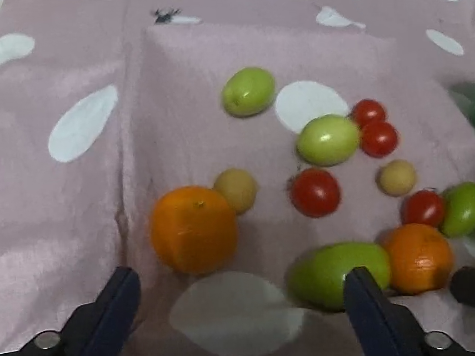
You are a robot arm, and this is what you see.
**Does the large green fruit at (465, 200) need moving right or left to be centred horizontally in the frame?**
Left

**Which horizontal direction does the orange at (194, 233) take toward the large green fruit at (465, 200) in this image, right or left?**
Right

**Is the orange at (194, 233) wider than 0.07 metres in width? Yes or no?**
No

